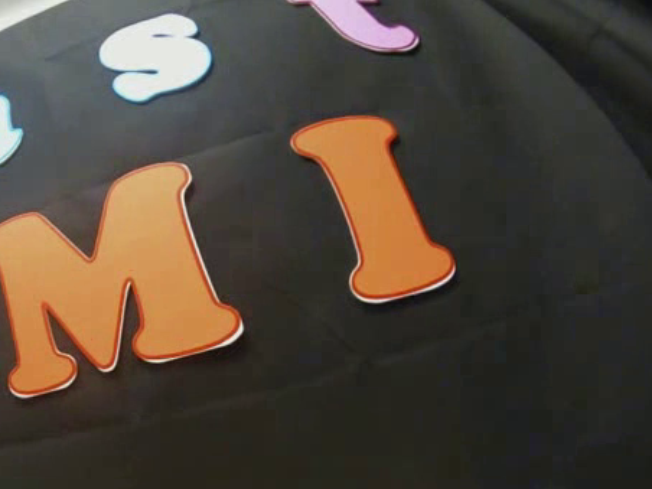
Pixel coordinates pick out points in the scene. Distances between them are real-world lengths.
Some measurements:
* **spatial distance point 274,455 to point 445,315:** 0.301 m.
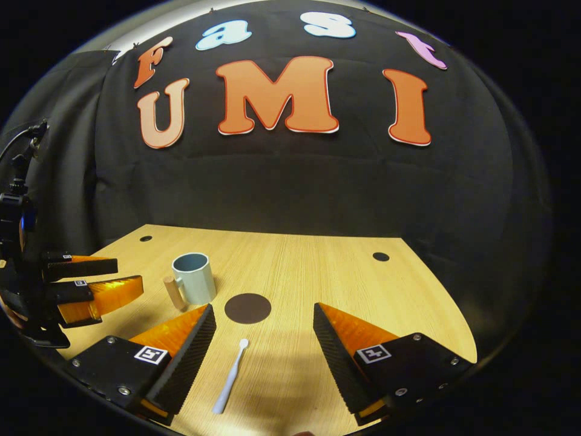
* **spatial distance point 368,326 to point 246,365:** 0.204 m.
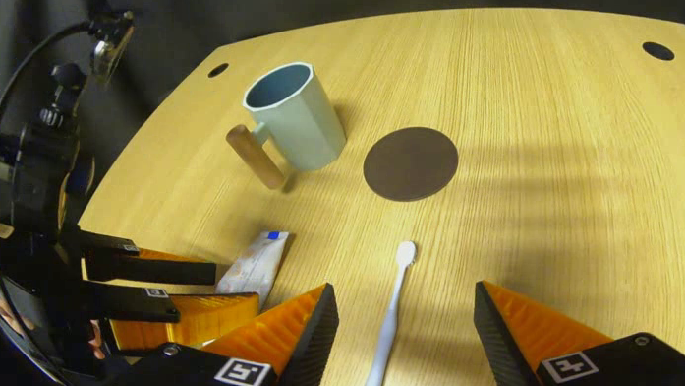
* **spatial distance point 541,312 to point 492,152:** 0.181 m.
